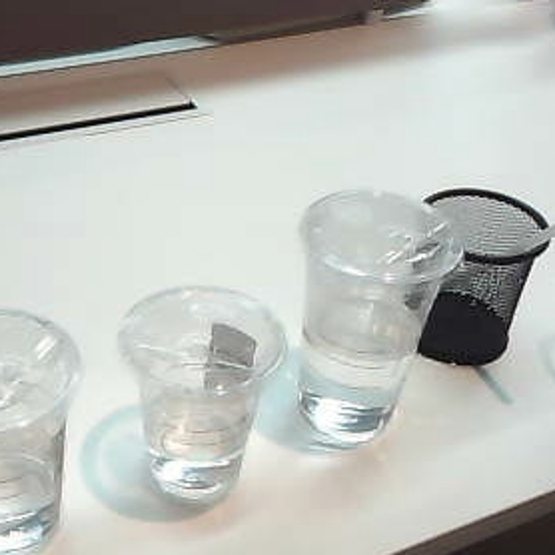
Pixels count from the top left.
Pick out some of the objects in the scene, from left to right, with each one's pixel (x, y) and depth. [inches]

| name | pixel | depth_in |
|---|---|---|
| clear drinking glass | [200, 358] | 20.0 |
| clear drinking glass | [378, 262] | 20.1 |
| black mesh pen holder | [474, 308] | 25.8 |

